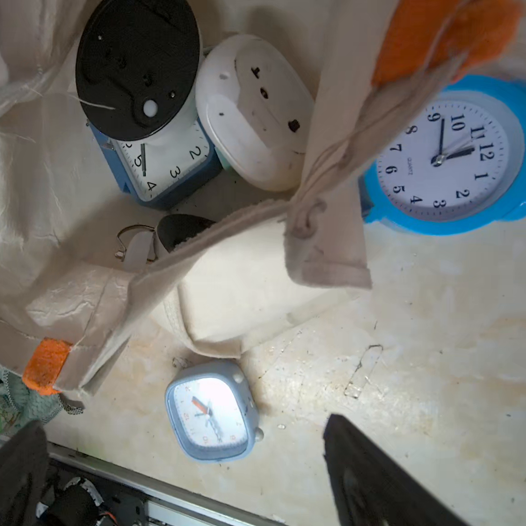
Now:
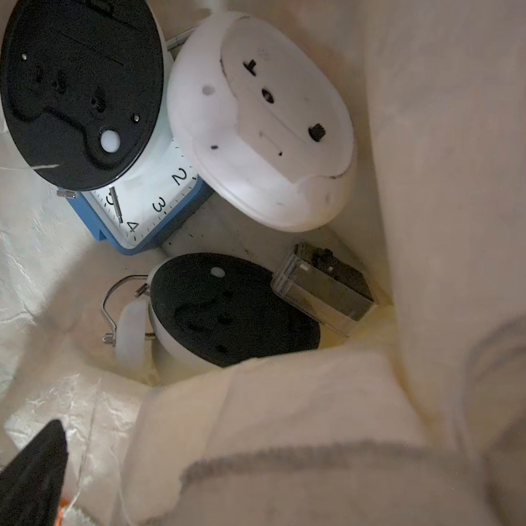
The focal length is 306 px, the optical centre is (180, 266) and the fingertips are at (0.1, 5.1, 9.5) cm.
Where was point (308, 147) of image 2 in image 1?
[285, 131]
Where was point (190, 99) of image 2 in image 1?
[210, 81]
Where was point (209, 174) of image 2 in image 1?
[215, 134]
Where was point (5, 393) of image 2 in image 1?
[28, 288]
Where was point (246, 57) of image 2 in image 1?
[254, 65]
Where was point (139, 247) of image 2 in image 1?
[152, 202]
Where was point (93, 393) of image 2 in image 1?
[105, 278]
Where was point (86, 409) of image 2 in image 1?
[97, 289]
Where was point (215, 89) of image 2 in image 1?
[228, 77]
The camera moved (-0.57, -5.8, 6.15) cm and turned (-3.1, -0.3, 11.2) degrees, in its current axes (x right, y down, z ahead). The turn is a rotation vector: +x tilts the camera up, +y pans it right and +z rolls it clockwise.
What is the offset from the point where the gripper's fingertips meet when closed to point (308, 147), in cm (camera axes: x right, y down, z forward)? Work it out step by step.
Match in image 1: (285, 131)
Lens distortion: small, but non-square pixels can throw off triangulation
Depth by eye ~ 14.4 cm
Right of the camera ~ 6.0 cm
Down from the camera ~ -5.2 cm
From the fingertips = (right, down, depth) - fingertips = (6.0, -5.2, 14.4) - (0.1, 5.1, 9.5) = (5.9, -10.3, 4.9) cm
Is that point where the fingertips would close? no
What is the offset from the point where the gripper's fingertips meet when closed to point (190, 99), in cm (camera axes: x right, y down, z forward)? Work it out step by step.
Match in image 1: (210, 81)
Lens distortion: small, but non-square pixels can throw off triangulation
Depth by eye ~ 12.7 cm
Right of the camera ~ 0.4 cm
Down from the camera ~ -6.5 cm
From the fingertips = (right, down, depth) - fingertips = (0.4, -6.5, 12.7) - (0.1, 5.1, 9.5) = (0.3, -11.6, 3.2) cm
Is that point where the fingertips would close? no
